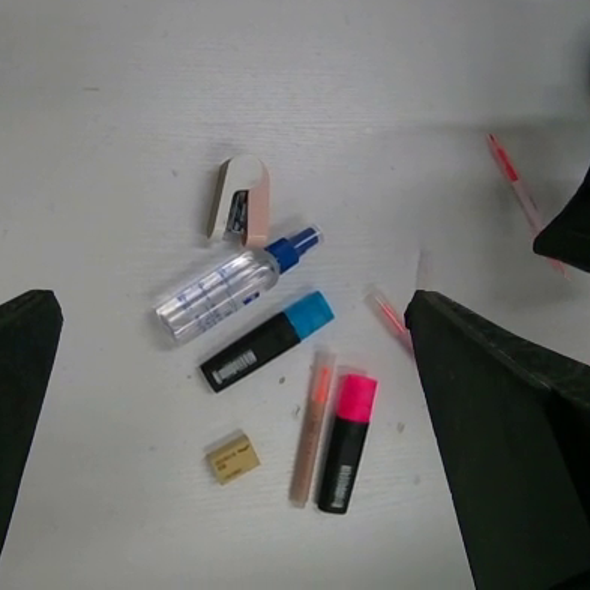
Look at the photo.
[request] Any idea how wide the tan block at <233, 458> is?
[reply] The tan block at <233, 458>: about 35 mm.
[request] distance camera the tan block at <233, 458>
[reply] About 423 mm from the camera.
